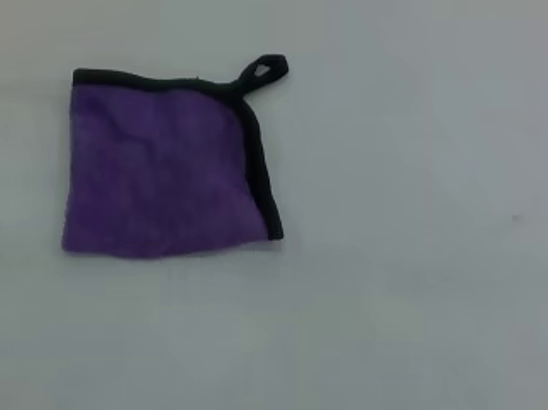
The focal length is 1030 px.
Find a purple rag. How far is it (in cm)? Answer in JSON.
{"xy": [170, 178], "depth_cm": 56.6}
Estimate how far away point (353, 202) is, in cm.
57.0
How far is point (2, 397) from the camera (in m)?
0.510
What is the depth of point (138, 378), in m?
0.517
